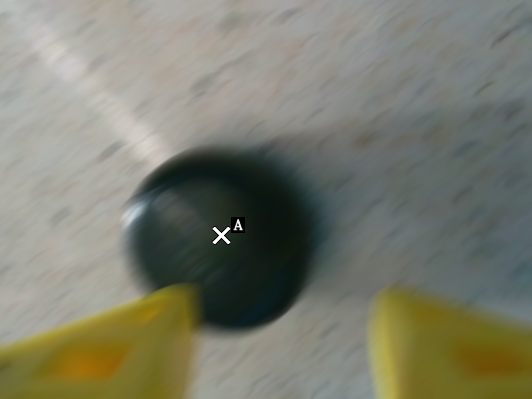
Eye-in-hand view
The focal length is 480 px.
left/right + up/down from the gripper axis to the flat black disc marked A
0.6 inches left / 0.1 inches up
